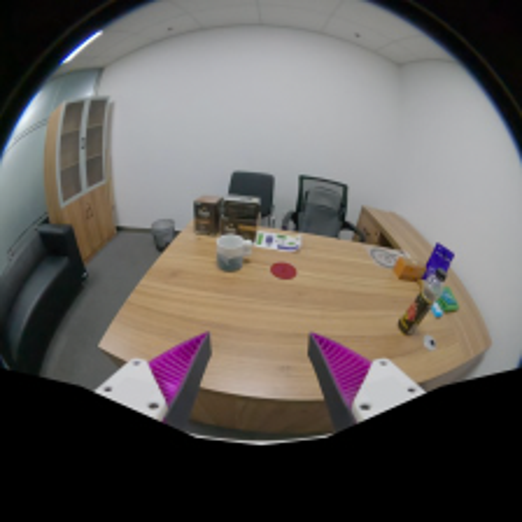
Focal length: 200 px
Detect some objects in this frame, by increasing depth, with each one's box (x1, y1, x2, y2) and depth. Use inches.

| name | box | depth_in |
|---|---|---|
| dark plastic bottle | [398, 268, 447, 336] | 15.9 |
| gray ceramic mug | [217, 235, 252, 273] | 24.2 |
| red round coaster | [270, 263, 296, 280] | 27.4 |
| orange box | [394, 256, 426, 282] | 27.5 |
| brown box | [221, 196, 261, 219] | 29.7 |
| brown box | [193, 196, 221, 235] | 30.5 |
| brown box | [219, 214, 261, 242] | 31.3 |
| wooden cabinet | [352, 207, 398, 249] | 52.6 |
| black office chair | [282, 175, 366, 242] | 57.5 |
| black office chair | [228, 170, 275, 226] | 66.1 |
| gray trash bin | [151, 219, 175, 252] | 72.8 |

